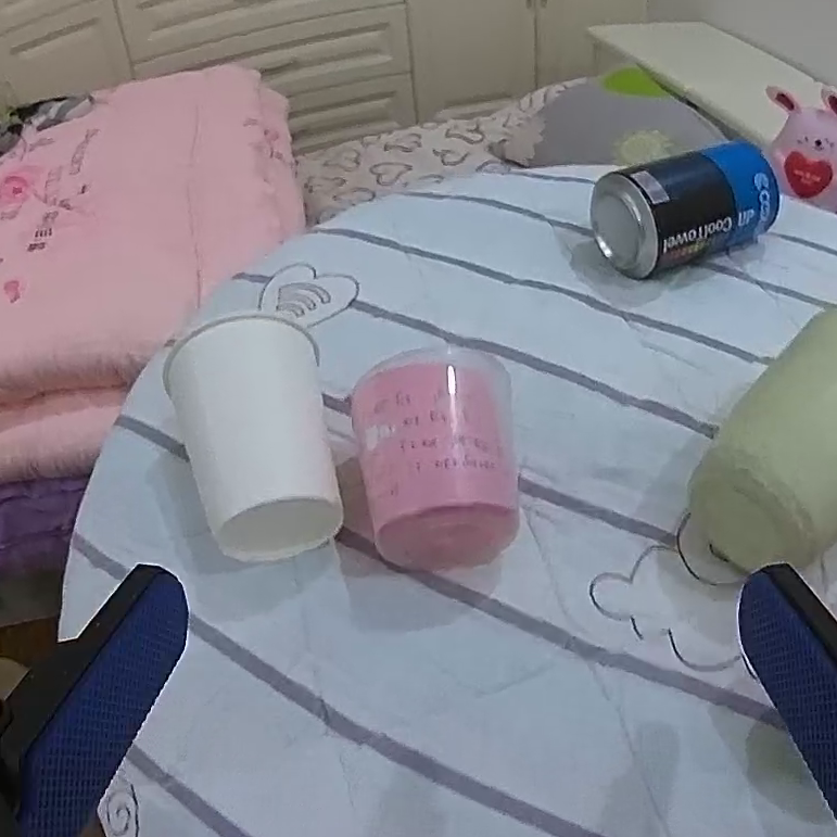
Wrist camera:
After the white paper cup at column 241, row 381 and the blue-and-black can at column 663, row 214 trade places, the blue-and-black can at column 663, row 214 ends up on which side of where it started in the image, right or left?
left
If the arm carries something sideways from the blue-and-black can at column 663, row 214 to the white paper cup at column 241, row 381, which direction does it move across the picture, left or right?
left
